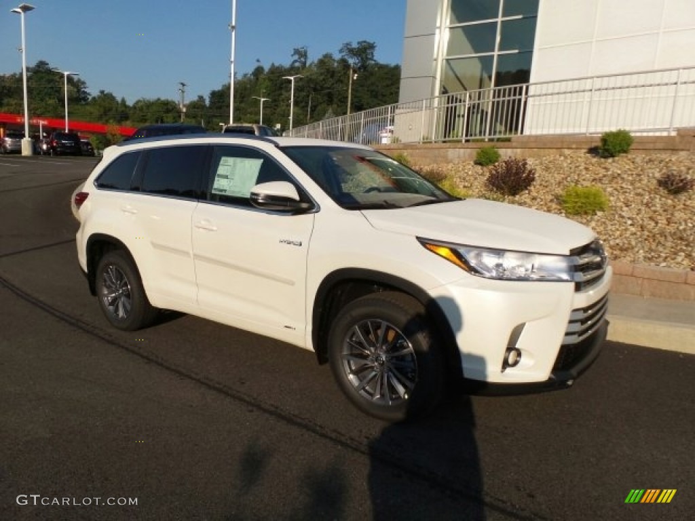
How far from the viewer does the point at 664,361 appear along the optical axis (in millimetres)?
4750

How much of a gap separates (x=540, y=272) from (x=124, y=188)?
12.2 ft

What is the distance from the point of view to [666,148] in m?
9.35

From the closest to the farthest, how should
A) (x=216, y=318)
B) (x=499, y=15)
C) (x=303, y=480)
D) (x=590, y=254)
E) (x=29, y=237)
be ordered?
(x=303, y=480) → (x=590, y=254) → (x=216, y=318) → (x=29, y=237) → (x=499, y=15)

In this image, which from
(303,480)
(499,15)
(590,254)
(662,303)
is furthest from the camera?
(499,15)

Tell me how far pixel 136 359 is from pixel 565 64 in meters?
14.1

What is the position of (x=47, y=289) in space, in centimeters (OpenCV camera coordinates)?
(-346, 33, 644)

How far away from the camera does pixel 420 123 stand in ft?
49.2

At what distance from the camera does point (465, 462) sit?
309 cm

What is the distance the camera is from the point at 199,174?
14.6 ft

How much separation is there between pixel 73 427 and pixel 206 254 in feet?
4.86

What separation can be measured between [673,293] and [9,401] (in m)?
6.23

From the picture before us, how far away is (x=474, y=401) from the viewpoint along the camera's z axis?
12.6 ft

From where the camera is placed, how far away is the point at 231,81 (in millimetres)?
30047

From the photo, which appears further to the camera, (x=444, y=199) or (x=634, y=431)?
(x=444, y=199)

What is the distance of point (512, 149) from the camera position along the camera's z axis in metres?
11.0

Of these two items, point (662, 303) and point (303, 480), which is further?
point (662, 303)

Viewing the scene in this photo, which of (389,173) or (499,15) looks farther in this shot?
(499,15)

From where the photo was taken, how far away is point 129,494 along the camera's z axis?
2738mm

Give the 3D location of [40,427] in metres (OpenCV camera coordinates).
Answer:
(-1.84, 1.00, 3.34)

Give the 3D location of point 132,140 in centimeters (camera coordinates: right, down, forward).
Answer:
(-217, -121, 563)

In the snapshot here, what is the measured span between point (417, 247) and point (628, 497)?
168cm

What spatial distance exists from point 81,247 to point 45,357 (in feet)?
4.30
